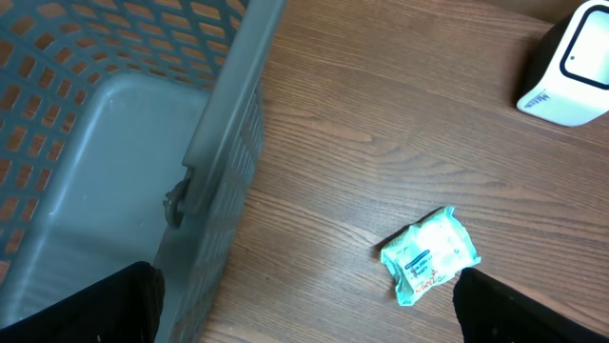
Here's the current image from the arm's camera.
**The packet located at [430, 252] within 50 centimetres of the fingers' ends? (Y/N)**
Y

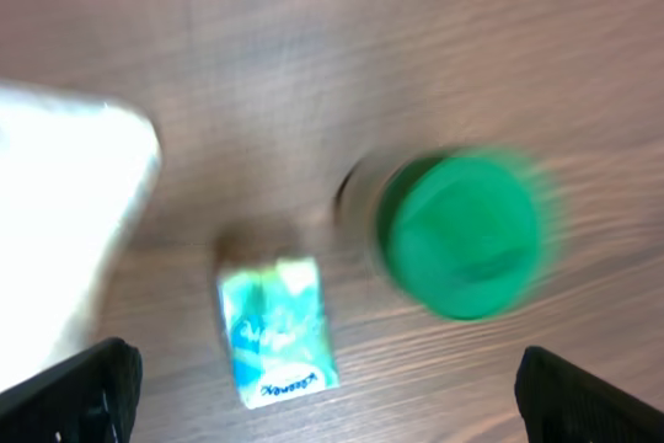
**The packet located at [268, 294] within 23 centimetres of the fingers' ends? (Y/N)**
Y

